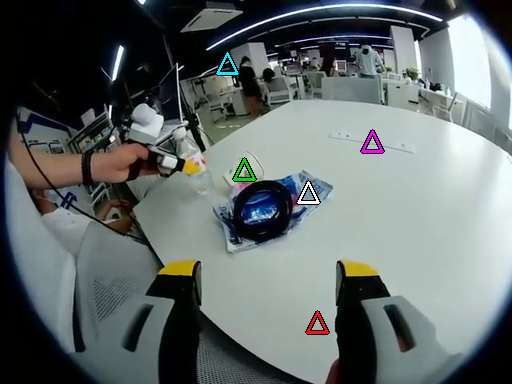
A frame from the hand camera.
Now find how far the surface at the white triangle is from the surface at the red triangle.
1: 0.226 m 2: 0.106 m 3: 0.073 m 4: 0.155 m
1

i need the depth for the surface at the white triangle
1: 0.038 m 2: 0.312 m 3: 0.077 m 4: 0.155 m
2

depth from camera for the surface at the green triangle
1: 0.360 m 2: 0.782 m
1

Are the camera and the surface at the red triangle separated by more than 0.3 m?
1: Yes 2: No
2

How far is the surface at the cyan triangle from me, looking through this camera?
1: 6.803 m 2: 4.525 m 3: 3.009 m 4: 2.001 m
2

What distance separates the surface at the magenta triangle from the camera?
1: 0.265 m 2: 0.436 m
2

